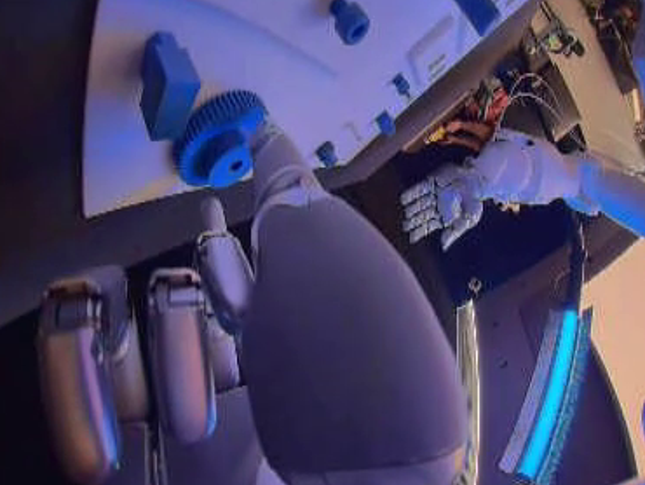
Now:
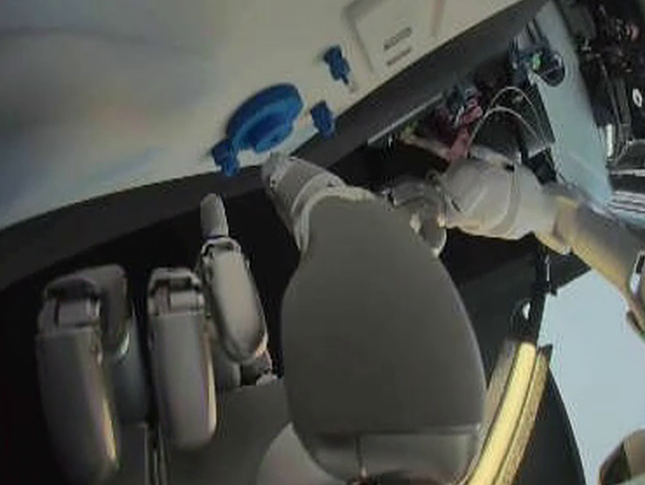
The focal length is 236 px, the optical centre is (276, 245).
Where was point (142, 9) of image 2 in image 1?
[337, 60]
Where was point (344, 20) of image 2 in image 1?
[407, 58]
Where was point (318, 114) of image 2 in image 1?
[382, 120]
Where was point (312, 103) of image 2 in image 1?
[378, 113]
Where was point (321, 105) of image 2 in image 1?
[384, 114]
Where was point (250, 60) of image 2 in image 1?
[359, 86]
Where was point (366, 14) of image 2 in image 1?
[420, 54]
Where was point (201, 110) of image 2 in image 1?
[326, 118]
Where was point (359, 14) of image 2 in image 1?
[416, 54]
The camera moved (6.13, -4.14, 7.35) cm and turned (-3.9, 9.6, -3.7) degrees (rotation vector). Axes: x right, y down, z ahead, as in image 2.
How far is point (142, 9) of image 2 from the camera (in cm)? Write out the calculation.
Same point in image 1: (337, 60)
Lens distortion: too large to triangulate
Depth ≈ 4.9 cm
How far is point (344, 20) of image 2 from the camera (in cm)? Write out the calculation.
Same point in image 1: (407, 58)
Lens distortion: too large to triangulate
Depth ≈ 10.6 cm
